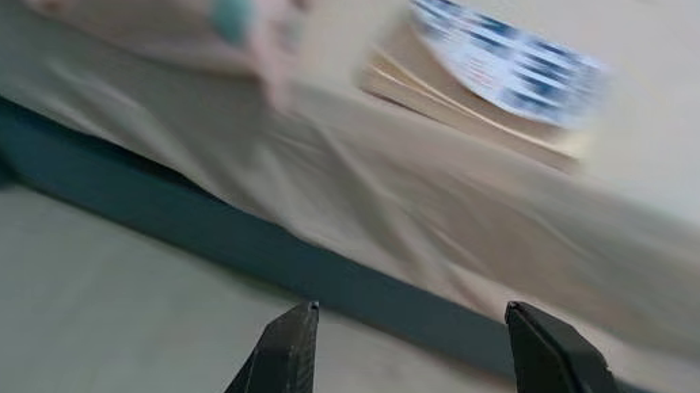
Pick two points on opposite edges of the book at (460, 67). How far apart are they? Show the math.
Physical size ≈ 16.2 cm
Edges: (384, 37), (592, 120)
Apparent size = √((592 - 384)² + (120 - 37)²) = 224 px
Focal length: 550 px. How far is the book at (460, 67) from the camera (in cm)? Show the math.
Depth = focal length · physical size / apparent size = 550 · 16.2 / 224 = 39.8 cm
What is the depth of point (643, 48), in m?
0.416
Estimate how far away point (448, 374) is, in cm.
72.7
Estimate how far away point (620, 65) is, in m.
0.406
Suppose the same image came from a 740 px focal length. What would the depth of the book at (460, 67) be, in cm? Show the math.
Depth = focal length · physical size / apparent size = 740 · 16.2 / 224 = 53.5 cm
